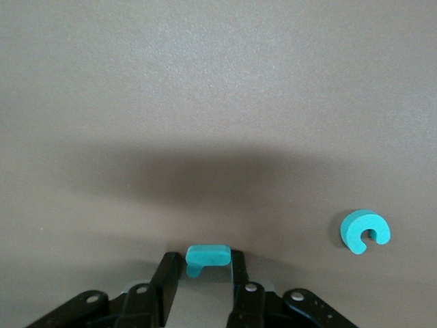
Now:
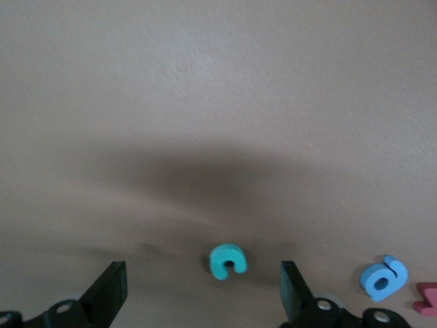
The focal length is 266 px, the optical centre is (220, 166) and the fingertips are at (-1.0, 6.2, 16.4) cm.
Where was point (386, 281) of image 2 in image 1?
out of view
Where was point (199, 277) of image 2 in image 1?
[334, 252]
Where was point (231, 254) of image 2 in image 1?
[371, 221]
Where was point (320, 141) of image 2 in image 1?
out of view
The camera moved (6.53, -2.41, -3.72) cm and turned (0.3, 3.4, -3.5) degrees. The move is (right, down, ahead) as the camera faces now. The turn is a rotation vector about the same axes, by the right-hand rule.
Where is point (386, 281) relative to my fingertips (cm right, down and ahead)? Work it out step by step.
In image 1: out of view, so can't triangulate
Estimated depth ≈ 19.3 cm
Right of the camera ≈ 12.2 cm
Down from the camera ≈ 8.5 cm
Offset = (right, down, depth) - fingertips = (12.2, 8.5, 19.3) - (-1.0, 6.2, 16.4) = (13.2, 2.3, 2.9) cm
Between the fingers? no
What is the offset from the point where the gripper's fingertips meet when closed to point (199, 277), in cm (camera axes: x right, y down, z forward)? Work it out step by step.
In image 1: (334, 252)
Lens distortion: small
Corrected for the turn = (334, 252) rotated by (-0.3, -3.4, 3.5) degrees = (311, 258)
Parallax in x = 311 - 199 = 112 px
Pixels from centre = 311 - 220 = 91 px
Depth = (focal length × move right - pixels from centre × move ahead) / parallax = (266 × 6.53 - 91 × (-3.72)) / 112 = (1736.98 - (-338.52)) / 112 = 2075.5 / 112 = 18.5 cm
Right of the camera = (x - centre x) × depth / focal length = (199 - 220) × 18.5 / 266 = -1.5 cm
Down from the camera = (y - centre y) × depth / focal length = (277 - 166) × 18.5 / 266 = 7.7 cm
Offset = (right, down, depth) - fingertips = (-1.5, 7.7, 18.5) - (-1.0, 6.2, 16.4) = (-0.5, 1.5, 2.1) cm
Between the fingers? no
